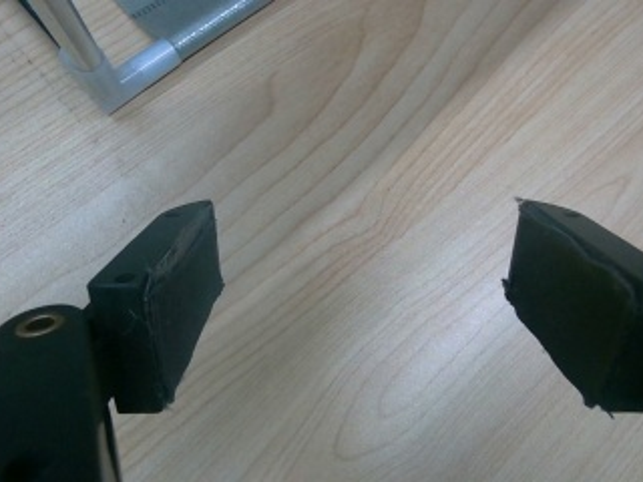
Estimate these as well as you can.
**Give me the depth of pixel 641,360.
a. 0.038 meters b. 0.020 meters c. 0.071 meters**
c. 0.071 meters

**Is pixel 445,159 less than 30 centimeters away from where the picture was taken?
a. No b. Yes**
b. Yes

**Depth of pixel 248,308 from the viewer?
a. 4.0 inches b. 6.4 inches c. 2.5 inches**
b. 6.4 inches

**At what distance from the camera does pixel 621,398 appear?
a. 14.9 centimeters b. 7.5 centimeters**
b. 7.5 centimeters

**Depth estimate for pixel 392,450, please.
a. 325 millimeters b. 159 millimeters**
b. 159 millimeters

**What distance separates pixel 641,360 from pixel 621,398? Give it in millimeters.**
9 millimeters

